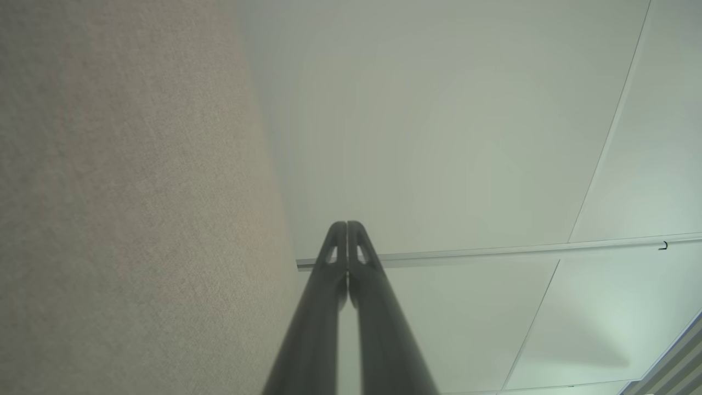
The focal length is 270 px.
**Question:** How far off is the spot at (148, 165) from whoever took this picture, in centimetres? Round it.
**Answer:** around 18 centimeters

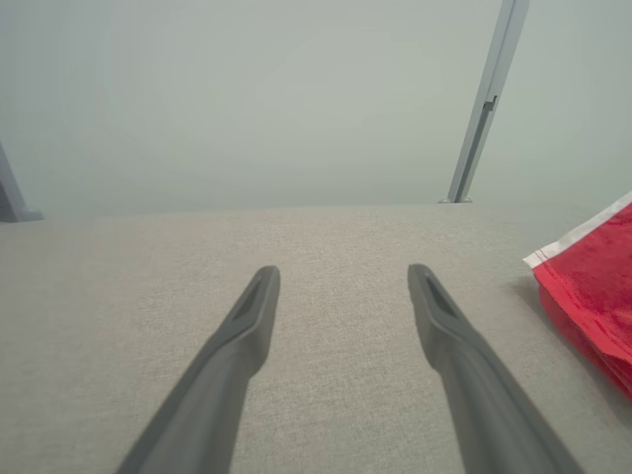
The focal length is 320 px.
**Question:** How far off is the spot at (612, 155) from whoever took this picture, in centimetres? Round it.
**Answer:** around 88 centimeters

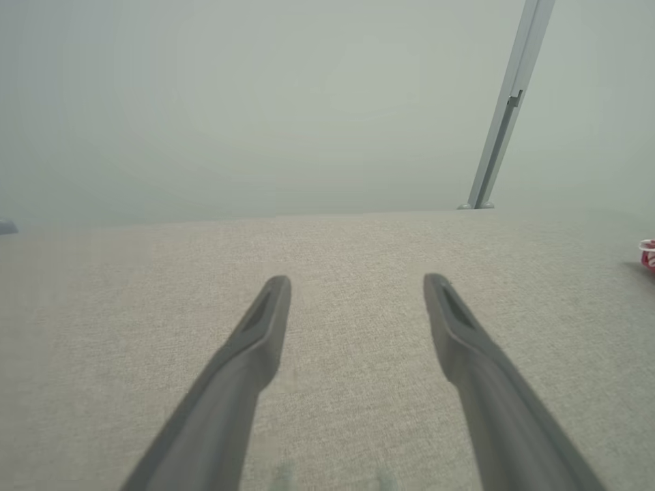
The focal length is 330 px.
**Question:** How far off is the spot at (301, 200) from whoever took this picture, in centimetres? Round it.
**Answer:** around 71 centimeters

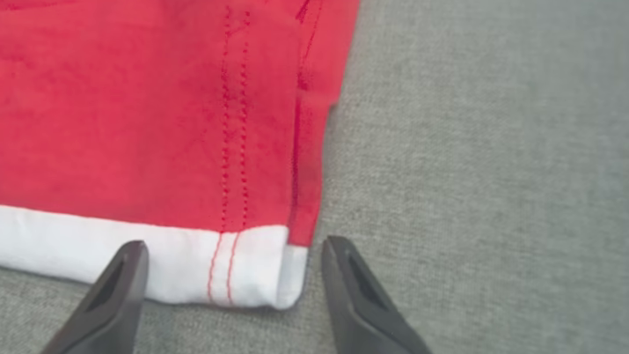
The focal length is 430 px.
**Question:** How far off is the spot at (600, 117) from whoever took this picture, in centimetres? Round it.
**Answer:** around 12 centimeters

